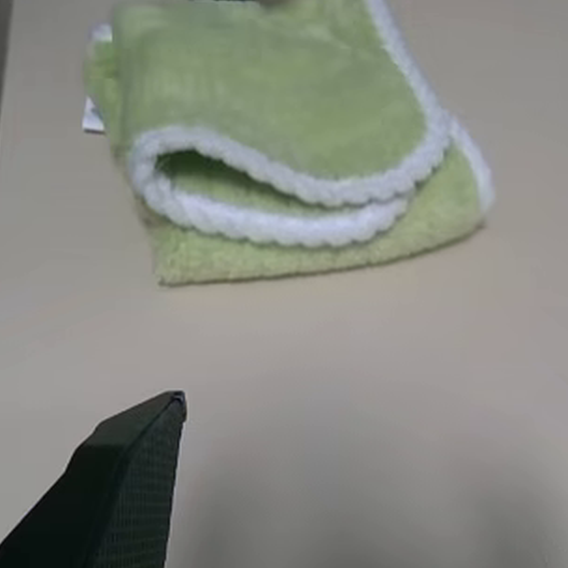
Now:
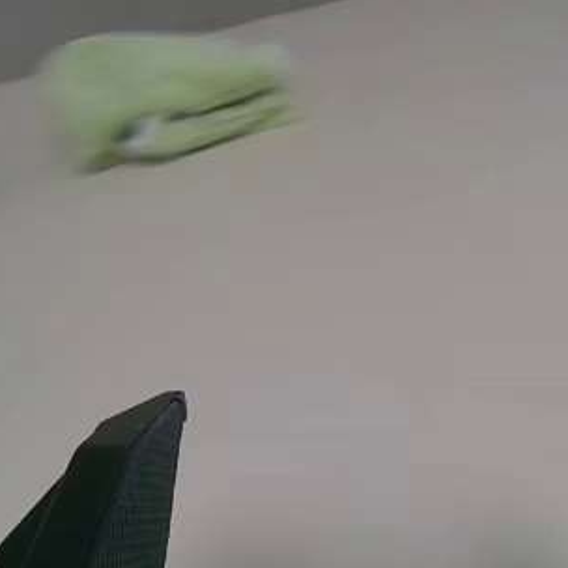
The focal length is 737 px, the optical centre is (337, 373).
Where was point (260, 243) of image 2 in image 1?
[533, 80]
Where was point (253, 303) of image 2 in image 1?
[519, 132]
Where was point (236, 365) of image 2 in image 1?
[496, 181]
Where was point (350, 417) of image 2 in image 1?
out of view
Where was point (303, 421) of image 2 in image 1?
[550, 252]
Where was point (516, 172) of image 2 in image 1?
out of view
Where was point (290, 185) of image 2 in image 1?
out of view
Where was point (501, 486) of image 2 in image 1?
out of view
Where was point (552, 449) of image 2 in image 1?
out of view
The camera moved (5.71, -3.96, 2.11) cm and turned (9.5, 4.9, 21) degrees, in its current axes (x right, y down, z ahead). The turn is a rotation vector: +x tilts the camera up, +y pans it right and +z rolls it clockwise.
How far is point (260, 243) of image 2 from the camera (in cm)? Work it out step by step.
In image 1: (533, 80)
Lens distortion: small
Corrected for the turn = (533, 80) rotated by (-9.5, -4.9, -21) degrees = (371, 179)
Parallax in x = 371 - 260 = 111 px
Pixels from centre = 371 - 337 = 34 px
Depth = (focal length × move right - pixels from centre × move ahead) / parallax = (737 × 5.71 - 34 × 2.11) / 111 = (4208.27 - 71.74) / 111 = 4136.53 / 111 = 37.3 cm
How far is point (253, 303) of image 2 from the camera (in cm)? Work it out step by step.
In image 1: (519, 132)
Lens distortion: small
Corrected for the turn = (519, 132) rotated by (-9.5, -4.9, -21) degrees = (377, 226)
Parallax in x = 377 - 253 = 124 px
Pixels from centre = 377 - 337 = 40 px
Depth = (focal length × move right - pixels from centre × move ahead) / parallax = (737 × 5.71 - 40 × 2.11) / 124 = (4208.27 - 84.4) / 124 = 4123.87 / 124 = 33.3 cm
